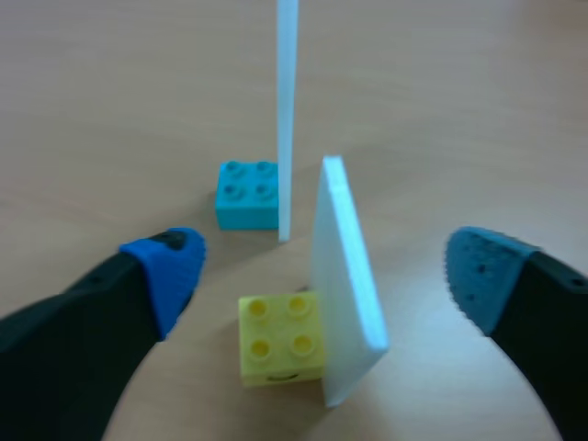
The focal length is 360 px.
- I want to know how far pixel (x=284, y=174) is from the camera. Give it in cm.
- 14.2cm
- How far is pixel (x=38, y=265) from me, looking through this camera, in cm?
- 16.7cm
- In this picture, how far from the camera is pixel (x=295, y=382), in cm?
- 14.4cm
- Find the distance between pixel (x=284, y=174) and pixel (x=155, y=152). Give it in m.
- 0.110m
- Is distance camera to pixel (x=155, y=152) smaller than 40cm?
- yes
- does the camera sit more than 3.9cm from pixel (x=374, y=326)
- yes
